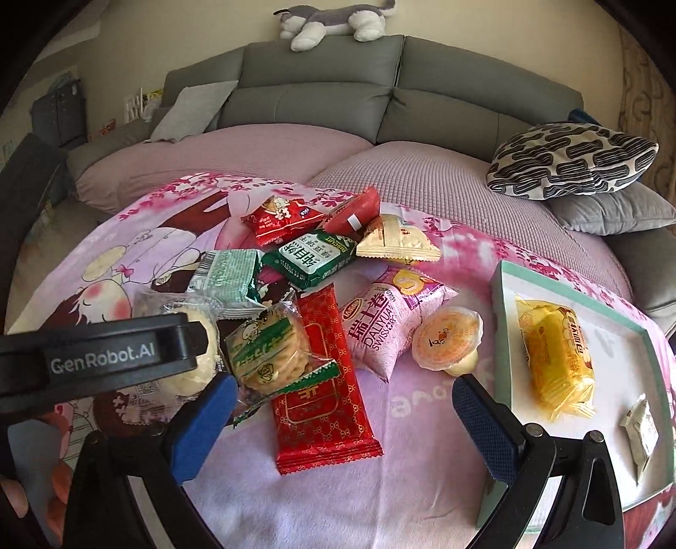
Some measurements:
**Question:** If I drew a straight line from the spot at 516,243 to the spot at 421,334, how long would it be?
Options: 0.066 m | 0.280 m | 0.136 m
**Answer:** 0.280 m

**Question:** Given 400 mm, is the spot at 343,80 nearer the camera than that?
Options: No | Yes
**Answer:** No

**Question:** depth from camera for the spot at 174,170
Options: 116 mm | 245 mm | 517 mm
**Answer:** 517 mm

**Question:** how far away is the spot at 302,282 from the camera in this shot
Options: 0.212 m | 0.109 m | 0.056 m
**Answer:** 0.212 m

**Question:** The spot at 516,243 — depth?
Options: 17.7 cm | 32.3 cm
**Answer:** 32.3 cm

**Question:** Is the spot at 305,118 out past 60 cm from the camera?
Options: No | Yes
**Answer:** Yes

